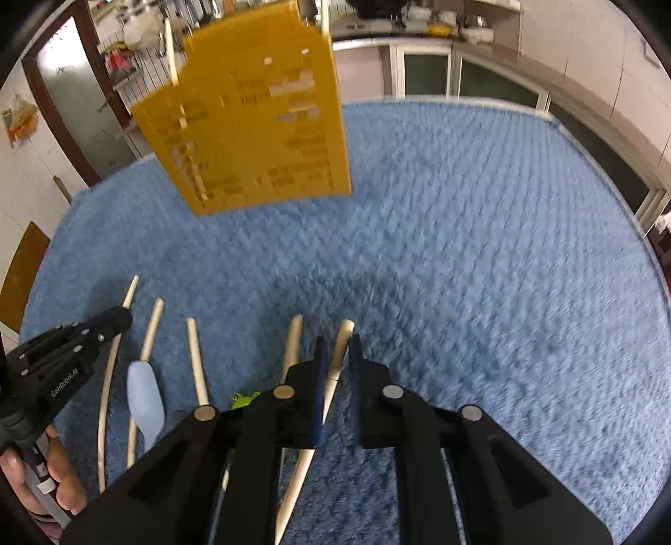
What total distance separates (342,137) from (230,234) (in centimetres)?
12.0

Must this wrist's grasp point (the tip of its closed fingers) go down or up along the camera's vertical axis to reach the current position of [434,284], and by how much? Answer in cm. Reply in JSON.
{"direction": "up", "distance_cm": 3.1}

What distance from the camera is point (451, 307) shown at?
149mm

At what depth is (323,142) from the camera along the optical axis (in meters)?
0.167

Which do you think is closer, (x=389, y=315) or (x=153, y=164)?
(x=389, y=315)

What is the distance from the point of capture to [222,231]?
0.208 m

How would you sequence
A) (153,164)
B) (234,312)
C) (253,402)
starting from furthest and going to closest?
1. (153,164)
2. (234,312)
3. (253,402)

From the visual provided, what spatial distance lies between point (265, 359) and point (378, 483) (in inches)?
3.86

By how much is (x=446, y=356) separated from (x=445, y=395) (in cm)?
2.3

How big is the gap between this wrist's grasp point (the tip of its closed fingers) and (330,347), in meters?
0.018

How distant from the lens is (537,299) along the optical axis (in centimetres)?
14.0

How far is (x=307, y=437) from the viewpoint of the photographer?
0.066 meters

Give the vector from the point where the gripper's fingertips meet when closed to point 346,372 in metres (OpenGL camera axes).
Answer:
(0.005, -0.017, -0.008)

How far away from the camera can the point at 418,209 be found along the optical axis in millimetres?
192

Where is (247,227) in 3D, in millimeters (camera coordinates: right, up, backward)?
(-74, 40, -206)

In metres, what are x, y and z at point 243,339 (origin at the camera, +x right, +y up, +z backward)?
(-0.060, -0.041, -0.156)

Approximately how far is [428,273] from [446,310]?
28mm

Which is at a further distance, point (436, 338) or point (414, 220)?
point (414, 220)

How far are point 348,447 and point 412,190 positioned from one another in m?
0.194

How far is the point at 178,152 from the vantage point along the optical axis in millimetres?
160

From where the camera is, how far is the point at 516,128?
0.841 feet

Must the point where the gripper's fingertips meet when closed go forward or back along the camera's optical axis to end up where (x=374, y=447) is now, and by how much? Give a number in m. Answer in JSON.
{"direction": "back", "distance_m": 0.062}

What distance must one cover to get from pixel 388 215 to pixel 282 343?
0.401 ft

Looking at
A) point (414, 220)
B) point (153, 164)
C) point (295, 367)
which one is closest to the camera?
point (295, 367)

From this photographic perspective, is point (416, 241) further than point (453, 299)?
Yes

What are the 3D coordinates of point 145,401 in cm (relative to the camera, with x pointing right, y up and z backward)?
(-13.7, -9.0, -13.1)

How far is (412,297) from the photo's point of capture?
0.156 meters
